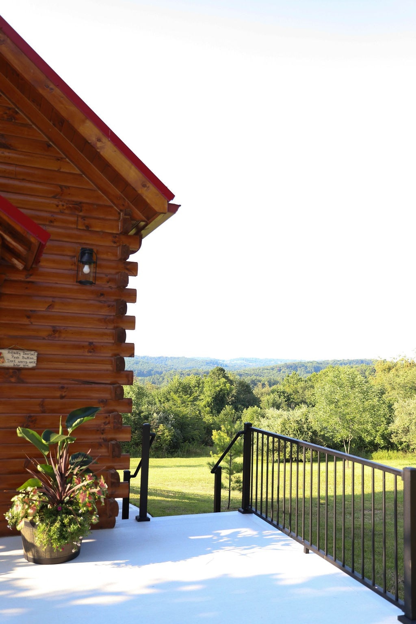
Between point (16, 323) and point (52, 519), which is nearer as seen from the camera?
point (52, 519)

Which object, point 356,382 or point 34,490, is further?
point 356,382

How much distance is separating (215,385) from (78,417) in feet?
125

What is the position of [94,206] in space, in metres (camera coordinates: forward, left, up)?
(4.67, 1.16, 1.09)

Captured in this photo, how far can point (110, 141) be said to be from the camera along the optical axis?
432cm

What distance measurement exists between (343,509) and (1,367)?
316cm

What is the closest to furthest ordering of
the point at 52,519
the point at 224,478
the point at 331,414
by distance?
the point at 52,519 < the point at 224,478 < the point at 331,414

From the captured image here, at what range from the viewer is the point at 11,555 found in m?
3.65

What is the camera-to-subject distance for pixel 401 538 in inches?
275

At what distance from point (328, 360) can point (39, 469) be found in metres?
76.7

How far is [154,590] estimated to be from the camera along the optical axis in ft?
10.1

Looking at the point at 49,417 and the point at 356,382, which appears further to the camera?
the point at 356,382

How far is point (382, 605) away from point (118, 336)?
121 inches

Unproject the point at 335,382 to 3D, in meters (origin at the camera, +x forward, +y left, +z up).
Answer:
(23.48, -6.59, -3.62)

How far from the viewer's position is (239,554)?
12.3ft

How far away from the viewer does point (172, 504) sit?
390 inches

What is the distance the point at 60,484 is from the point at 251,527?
194 cm

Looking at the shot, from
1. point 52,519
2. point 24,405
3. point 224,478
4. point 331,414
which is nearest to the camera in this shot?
point 52,519

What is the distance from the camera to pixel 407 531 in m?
2.73

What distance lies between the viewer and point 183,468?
59.6 ft

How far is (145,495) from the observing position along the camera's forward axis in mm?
4695

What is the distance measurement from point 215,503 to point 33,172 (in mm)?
4408

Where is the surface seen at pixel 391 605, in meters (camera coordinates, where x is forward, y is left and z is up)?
(2.95, -1.19, -1.91)
